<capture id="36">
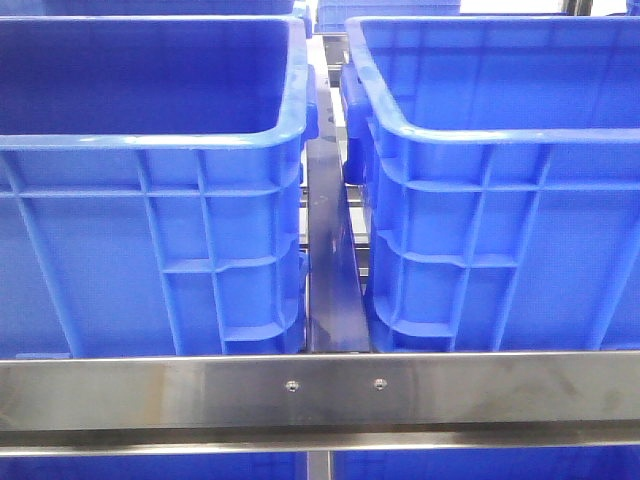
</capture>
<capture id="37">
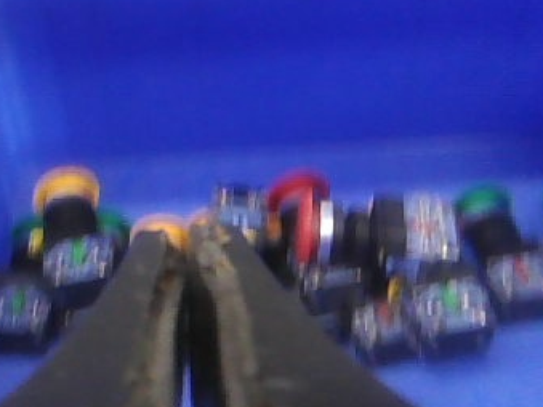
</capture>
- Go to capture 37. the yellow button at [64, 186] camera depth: 44 cm.
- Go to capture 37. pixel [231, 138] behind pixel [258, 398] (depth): 46 cm.
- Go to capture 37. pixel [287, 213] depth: 45 cm.
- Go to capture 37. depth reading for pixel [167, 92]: 50 cm.
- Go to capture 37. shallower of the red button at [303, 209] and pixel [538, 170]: The red button at [303, 209].
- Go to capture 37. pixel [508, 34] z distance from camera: 51 cm.
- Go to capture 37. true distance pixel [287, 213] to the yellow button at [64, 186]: 13 cm.
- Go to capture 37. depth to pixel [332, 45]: 50 cm.
